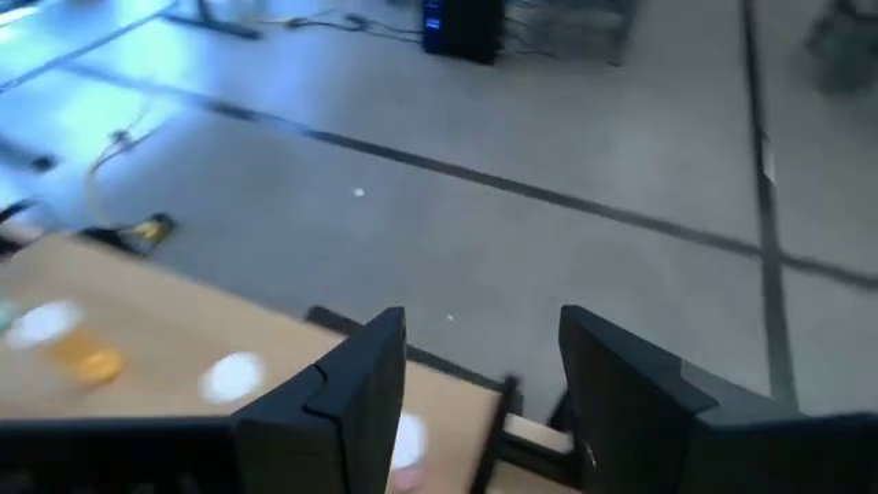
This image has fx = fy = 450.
Measured from the fingertips in the gripper frame, the yellowish bottle @ (52, 331) lies 230 mm to the left, 74 mm down and 115 mm forward.
